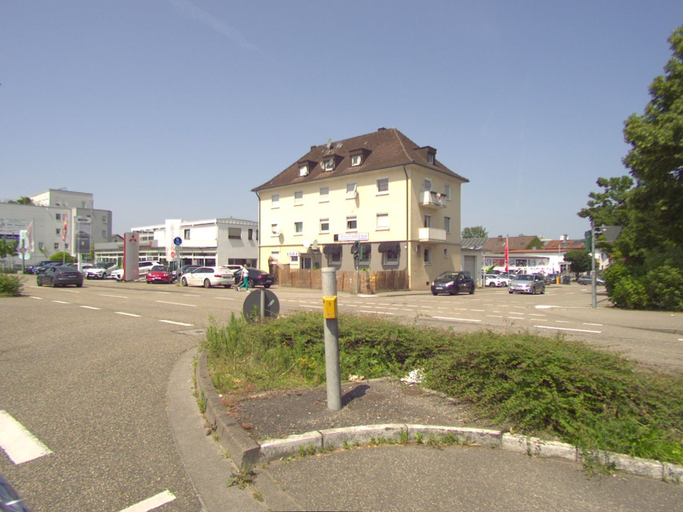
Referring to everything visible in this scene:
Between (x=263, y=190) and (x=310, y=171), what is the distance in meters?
5.60

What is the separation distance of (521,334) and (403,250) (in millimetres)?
23224

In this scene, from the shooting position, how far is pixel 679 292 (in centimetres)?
1473

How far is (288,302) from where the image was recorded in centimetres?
2110

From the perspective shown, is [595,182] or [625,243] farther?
[595,182]

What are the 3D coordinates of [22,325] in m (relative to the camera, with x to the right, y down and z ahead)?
(-7.60, 1.61, 9.74)

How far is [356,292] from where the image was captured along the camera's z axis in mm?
30186

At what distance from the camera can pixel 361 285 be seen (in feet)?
98.6

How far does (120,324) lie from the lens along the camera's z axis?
10545 mm

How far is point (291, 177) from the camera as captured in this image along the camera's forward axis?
43.6 meters

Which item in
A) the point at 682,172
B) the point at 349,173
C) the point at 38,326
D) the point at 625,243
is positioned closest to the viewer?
the point at 38,326

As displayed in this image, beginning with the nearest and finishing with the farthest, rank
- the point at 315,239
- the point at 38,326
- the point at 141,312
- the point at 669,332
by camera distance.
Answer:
the point at 38,326 → the point at 669,332 → the point at 141,312 → the point at 315,239

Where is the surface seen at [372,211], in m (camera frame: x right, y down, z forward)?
(2.56, -3.61, 35.70)

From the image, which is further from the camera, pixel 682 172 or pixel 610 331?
pixel 682 172

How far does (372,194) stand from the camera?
3572 centimetres

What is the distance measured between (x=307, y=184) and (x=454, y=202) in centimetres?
1353

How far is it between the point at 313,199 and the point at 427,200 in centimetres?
1133

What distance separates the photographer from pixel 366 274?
1184 inches

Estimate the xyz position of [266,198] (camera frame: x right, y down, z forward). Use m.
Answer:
(-7.95, -5.90, 44.40)

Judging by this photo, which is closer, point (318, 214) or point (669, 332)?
point (669, 332)

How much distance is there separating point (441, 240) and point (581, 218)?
14.2 metres

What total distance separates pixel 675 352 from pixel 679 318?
6309mm

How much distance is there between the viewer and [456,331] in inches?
434
